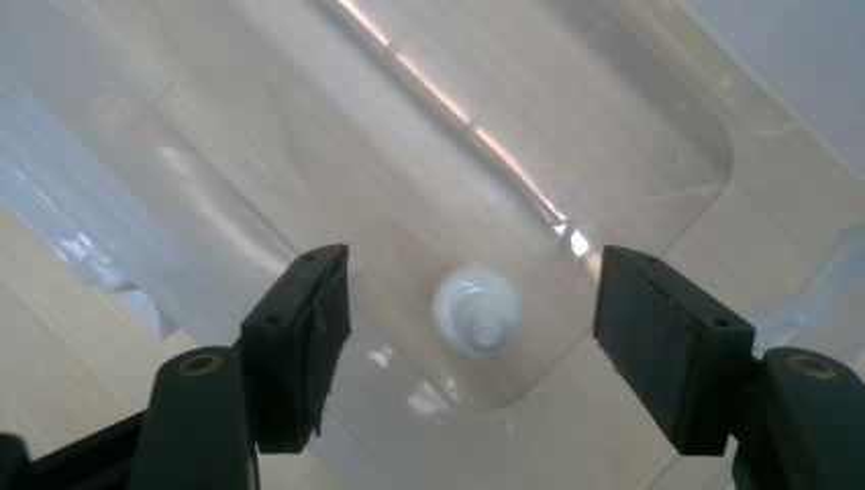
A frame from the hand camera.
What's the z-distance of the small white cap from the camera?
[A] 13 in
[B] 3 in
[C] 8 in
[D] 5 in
[C]
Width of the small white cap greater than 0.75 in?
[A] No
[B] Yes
[B]
